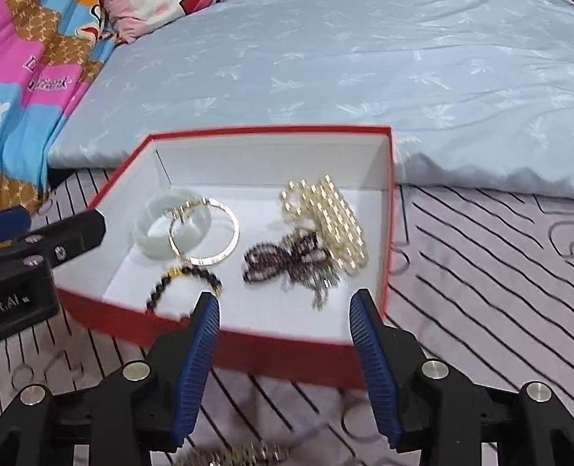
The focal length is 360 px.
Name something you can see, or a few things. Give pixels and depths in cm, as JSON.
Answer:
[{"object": "watch", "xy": [224, 463], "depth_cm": 17.2}]

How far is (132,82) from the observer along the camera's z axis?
1.677 feet

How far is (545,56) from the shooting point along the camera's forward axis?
0.408 m

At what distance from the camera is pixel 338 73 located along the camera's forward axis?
0.411m

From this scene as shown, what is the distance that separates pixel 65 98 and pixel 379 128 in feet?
1.610

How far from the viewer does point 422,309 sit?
22.4 centimetres

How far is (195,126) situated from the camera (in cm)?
37.4

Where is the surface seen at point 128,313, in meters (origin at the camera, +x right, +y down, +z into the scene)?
(-0.090, 0.046, 0.188)

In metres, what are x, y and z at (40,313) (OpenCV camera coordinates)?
(-0.079, 0.027, 0.095)

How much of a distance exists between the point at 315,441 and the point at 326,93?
33.6cm

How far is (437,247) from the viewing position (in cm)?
25.5

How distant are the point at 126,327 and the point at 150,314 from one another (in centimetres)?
4.9

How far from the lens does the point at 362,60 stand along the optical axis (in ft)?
1.407

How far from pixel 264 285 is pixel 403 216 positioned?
4.86 inches

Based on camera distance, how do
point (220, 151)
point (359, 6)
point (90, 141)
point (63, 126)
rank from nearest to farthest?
point (220, 151) < point (90, 141) < point (63, 126) < point (359, 6)

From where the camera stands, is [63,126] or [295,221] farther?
[63,126]

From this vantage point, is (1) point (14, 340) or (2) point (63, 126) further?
(2) point (63, 126)

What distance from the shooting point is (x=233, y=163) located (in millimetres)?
327
